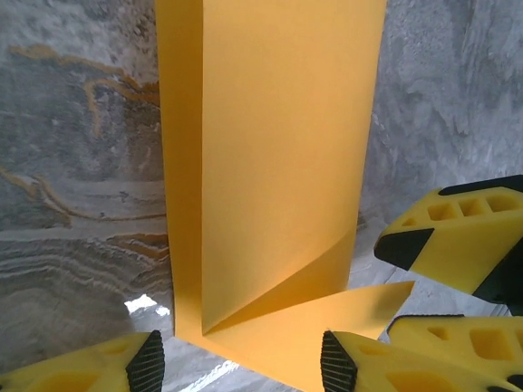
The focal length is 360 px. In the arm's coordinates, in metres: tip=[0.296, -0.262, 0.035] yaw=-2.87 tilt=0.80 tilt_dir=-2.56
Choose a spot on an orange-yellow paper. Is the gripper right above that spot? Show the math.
Orange-yellow paper: pixel (267, 79)
Going straight down, the gripper lands at: (205, 329)
Error right in the picture ≈ 0.021 m
Error up in the picture ≈ 0.071 m
Picture right, in the arm's axes = (cos(yaw), sin(yaw)) = (cos(-2.87), sin(-2.87)) = (-0.963, -0.268)
Picture up, in the arm's axes = (-sin(yaw), cos(yaw)) = (0.268, -0.963)
Move = error right × picture right + error up × picture up = 0.021 × (-0.963, -0.268) + 0.071 × (0.268, -0.963) = (-0.001, -0.074) m
Goal = tip + move = (0.296, -0.262) + (-0.001, -0.074) = (0.295, -0.336) m
Length of the move = √((-0.001)² + (-0.074)²) = 0.074 m
Lined up (within 0.02 m)? 0.074 ≥ 0.02, so no
